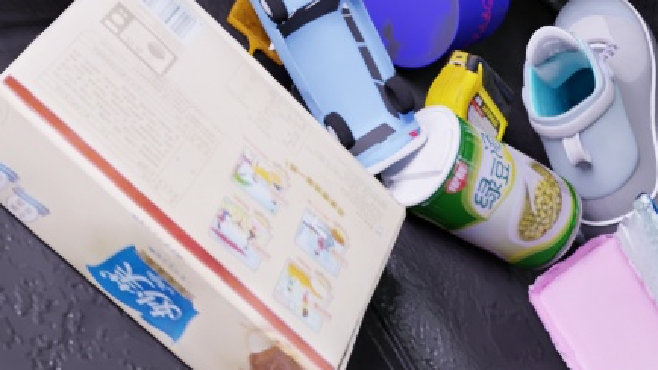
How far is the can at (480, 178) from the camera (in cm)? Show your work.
Endpoints: (402, 161), (571, 247)
True span ≈ 12.0 cm
Apparent span = √((571 - 402)² + (247 - 161)²) = 190 px
Focal length ≈ 1390 px
Distance from the camera = focal length × true span / apparent span = 1390 × 12.0 / 190 = 87.8 cm
